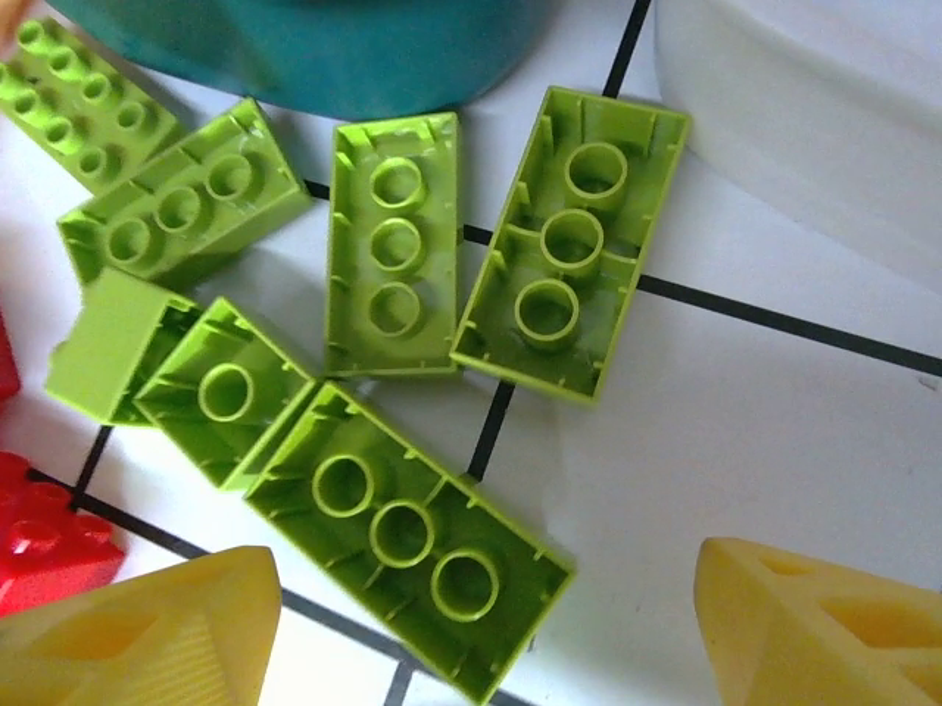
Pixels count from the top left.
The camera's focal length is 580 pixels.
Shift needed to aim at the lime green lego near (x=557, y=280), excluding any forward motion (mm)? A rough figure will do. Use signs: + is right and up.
(15, 34)
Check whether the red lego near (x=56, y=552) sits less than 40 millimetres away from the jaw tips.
no
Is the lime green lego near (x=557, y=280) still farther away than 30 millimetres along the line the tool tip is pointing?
yes
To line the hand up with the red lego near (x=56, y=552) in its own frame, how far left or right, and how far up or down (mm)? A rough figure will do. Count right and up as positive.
(-96, -25)
